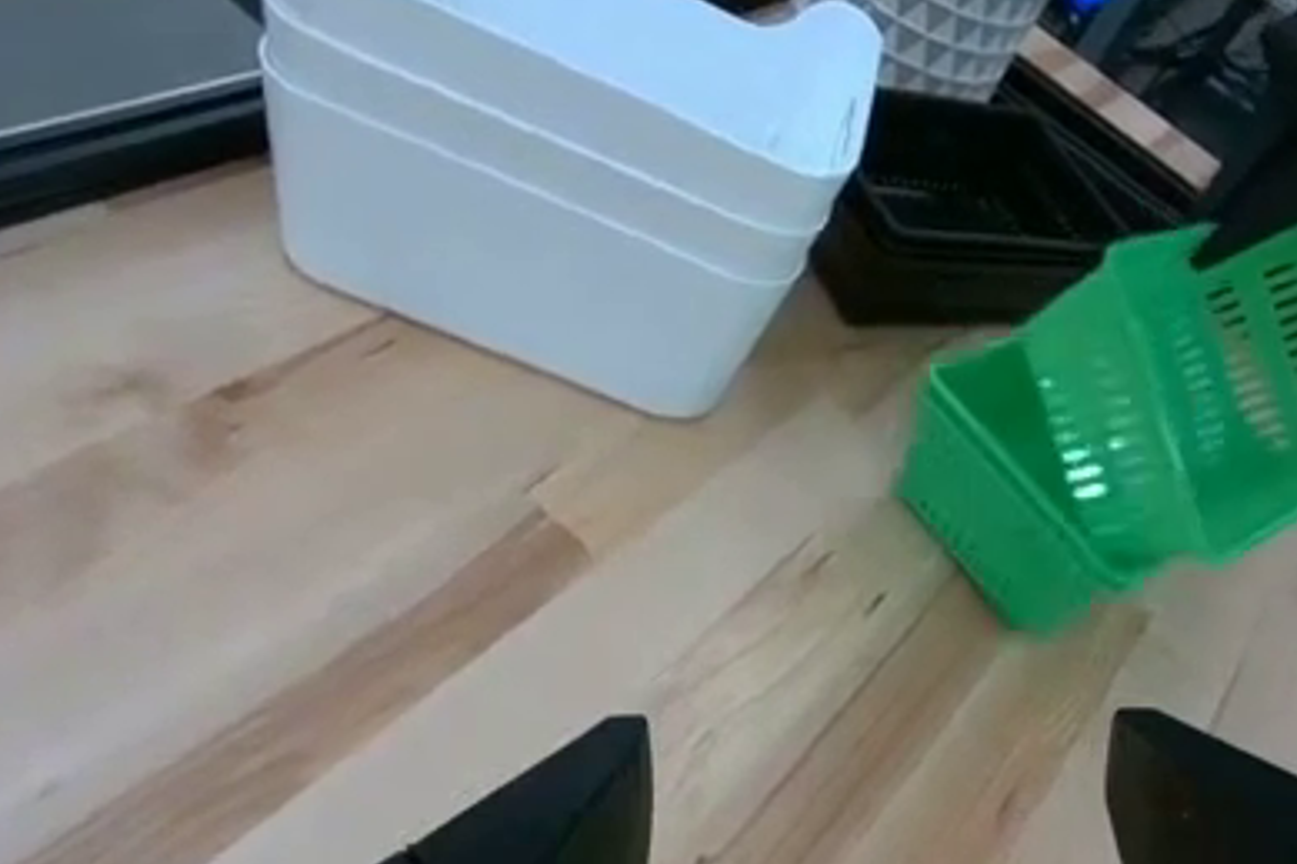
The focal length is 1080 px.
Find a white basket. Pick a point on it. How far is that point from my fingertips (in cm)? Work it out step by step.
Where the fingertips would meet: pixel (881, 765), depth ≈ 11.0 cm
White basket: pixel (418, 231), depth ≈ 37.7 cm
Forward = object depth - fingertip depth = 37.7 - 11.0 = 26.7 cm
Right of the fingertips ≈ -13.7 cm
Down from the fingertips ≈ -14.0 cm
Straight-line distance = sqrt(forward^2 + right^2 + down^2) = sqrt(26.7^2 + (-13.7)^2 + (-14.0)^2) = 33.1 cm
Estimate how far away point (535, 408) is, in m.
0.41
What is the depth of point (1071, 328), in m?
0.39
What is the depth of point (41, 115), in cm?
155.5
